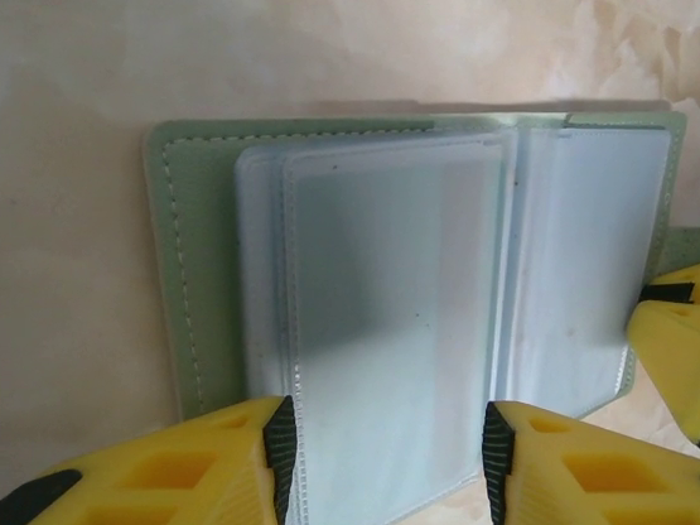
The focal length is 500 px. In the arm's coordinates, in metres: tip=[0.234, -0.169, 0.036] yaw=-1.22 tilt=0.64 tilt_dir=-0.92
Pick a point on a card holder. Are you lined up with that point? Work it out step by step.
Card holder: at (433, 274)
Going straight down, the gripper lands at: (343, 381)
Gap right in the picture: about 0.024 m
Gap up in the picture: about 0.020 m
Picture right, in the arm's axes = (cos(yaw), sin(yaw)) = (cos(-1.22), sin(-1.22)) = (0.344, -0.939)
Picture up, in the arm's axes = (-sin(yaw), cos(yaw)) = (0.939, 0.344)
Move = gap right * picture right + gap up * picture up = 0.024 * (0.344, -0.939) + 0.020 * (0.939, 0.344) = (0.027, -0.016) m
Target = tip + move = (0.234, -0.169) + (0.027, -0.016) = (0.261, -0.185) m
Length of the move = sqrt(0.027^2 + (-0.016)^2) = 0.031 m
Lined up (within 0.02 m)? 0.031 >= 0.02, so no
